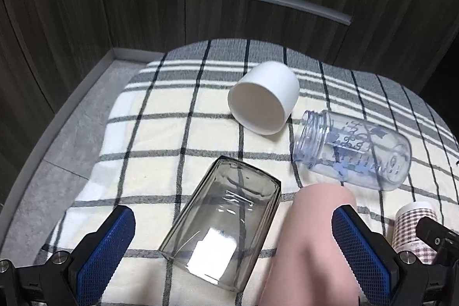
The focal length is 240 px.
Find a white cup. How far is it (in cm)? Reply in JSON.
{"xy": [263, 98], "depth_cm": 23.3}
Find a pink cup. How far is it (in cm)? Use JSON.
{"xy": [310, 281], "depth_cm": 12.6}
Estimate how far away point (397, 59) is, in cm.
72.9
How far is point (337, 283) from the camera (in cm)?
12.3
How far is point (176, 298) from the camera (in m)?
0.163
